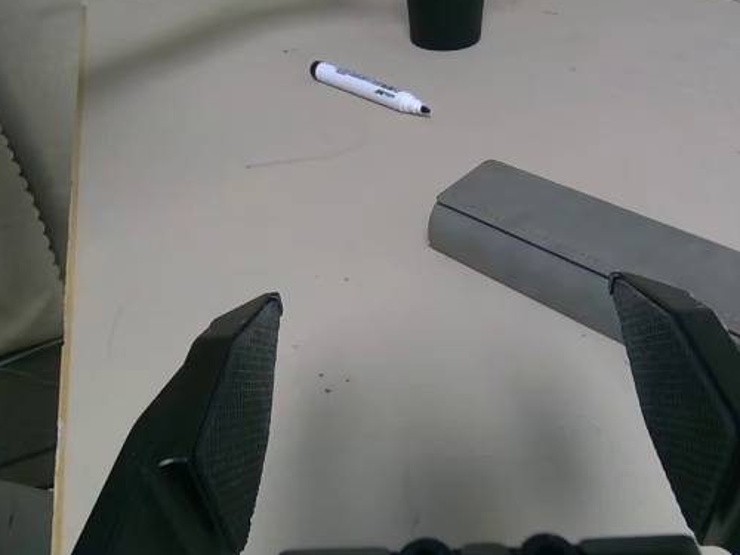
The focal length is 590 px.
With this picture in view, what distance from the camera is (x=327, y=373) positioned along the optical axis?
22.9 cm

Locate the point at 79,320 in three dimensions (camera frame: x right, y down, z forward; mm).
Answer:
(-125, 19, 259)

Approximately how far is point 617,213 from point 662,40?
0.943 ft

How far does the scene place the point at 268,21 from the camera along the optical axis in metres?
0.51

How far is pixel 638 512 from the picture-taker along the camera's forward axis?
185mm

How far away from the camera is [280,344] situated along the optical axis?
0.24 m

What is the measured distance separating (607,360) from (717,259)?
5.7cm

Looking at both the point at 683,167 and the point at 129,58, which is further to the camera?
the point at 129,58

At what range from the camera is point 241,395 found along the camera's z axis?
10.5 centimetres

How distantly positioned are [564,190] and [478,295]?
0.202ft

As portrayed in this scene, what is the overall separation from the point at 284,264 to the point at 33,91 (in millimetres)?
849

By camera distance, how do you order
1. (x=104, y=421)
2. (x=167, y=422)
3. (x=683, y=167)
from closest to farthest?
(x=167, y=422) → (x=104, y=421) → (x=683, y=167)

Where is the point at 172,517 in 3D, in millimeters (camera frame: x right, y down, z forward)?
(-28, 34, 84)

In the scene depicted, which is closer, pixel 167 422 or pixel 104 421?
pixel 167 422

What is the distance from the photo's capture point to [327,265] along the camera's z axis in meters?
0.28

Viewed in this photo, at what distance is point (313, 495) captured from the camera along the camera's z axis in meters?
0.20

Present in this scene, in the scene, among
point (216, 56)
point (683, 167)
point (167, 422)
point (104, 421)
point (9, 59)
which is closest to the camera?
point (167, 422)

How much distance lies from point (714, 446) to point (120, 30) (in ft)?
1.84

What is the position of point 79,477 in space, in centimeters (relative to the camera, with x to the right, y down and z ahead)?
(-9.9, 6.8, 20.4)

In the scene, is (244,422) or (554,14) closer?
(244,422)

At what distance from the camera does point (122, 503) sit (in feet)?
0.25

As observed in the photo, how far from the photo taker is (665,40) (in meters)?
0.45

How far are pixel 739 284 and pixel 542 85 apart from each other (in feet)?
0.77
